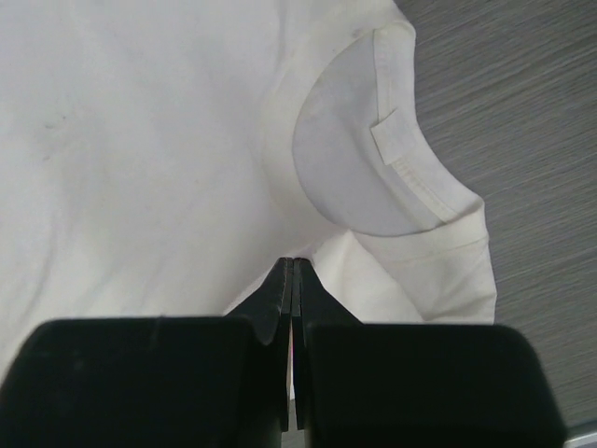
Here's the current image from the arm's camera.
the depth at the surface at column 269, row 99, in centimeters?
Approx. 25.5 centimeters.
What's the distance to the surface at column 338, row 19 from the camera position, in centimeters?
Approx. 24.1 centimeters.
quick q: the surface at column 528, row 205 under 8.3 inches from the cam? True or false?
False.
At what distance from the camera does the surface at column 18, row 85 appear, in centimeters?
Approx. 26.1 centimeters.
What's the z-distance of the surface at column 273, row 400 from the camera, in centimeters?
Approx. 6.1 centimeters.
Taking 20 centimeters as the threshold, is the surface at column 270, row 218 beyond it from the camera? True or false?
True.
